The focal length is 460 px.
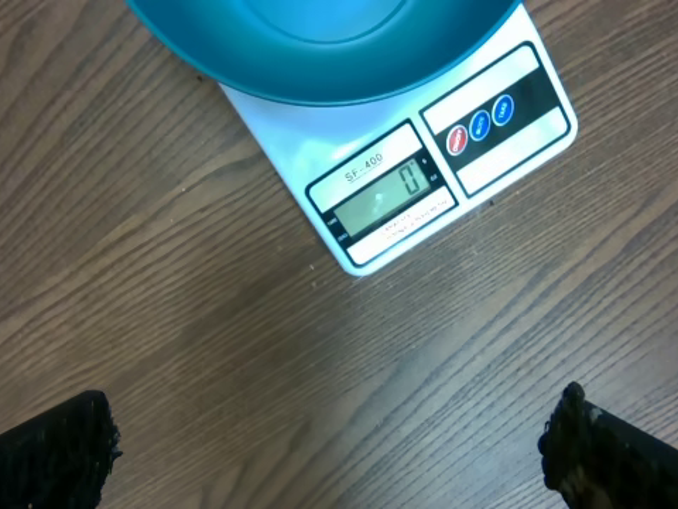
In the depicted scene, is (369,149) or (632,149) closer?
(369,149)

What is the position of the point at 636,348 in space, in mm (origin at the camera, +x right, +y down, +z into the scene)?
(190, 60, 290)

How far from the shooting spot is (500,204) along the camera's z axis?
273mm

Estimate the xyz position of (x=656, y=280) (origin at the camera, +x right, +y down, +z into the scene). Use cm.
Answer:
(19.7, 1.6, 28.3)

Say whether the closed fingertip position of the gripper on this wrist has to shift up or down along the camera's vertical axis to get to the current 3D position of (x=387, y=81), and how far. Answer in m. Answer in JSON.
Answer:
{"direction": "up", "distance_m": 0.103}

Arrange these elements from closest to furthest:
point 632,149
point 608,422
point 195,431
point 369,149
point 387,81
point 608,422, point 387,81, point 369,149, point 632,149, point 195,431

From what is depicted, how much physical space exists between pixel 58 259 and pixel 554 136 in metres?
0.296

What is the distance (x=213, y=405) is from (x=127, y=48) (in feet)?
0.715

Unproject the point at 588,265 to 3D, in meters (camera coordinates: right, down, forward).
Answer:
(0.153, 0.007, 0.281)

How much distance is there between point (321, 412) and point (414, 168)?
0.163 meters

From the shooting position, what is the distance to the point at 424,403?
29.4 centimetres

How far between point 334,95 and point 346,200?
0.273 ft

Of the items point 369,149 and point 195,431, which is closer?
point 369,149

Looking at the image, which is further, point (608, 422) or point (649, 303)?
point (649, 303)

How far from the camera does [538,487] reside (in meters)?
0.306

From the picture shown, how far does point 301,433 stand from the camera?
0.973 ft

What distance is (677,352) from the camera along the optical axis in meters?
0.291

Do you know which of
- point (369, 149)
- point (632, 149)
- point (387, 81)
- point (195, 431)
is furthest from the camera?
point (195, 431)

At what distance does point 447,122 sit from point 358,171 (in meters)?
0.054

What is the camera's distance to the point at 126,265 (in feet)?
0.904

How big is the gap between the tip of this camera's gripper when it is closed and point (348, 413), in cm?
21.1

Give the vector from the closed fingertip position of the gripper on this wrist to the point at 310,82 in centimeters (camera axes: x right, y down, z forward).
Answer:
(-1.2, -11.0, 10.8)

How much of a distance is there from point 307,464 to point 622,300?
22.7cm

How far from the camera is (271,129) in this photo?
0.241 m

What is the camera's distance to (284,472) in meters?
0.301

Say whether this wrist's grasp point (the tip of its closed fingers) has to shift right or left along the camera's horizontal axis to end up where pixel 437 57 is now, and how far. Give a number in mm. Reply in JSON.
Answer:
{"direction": "right", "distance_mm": 40}

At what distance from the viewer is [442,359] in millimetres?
290
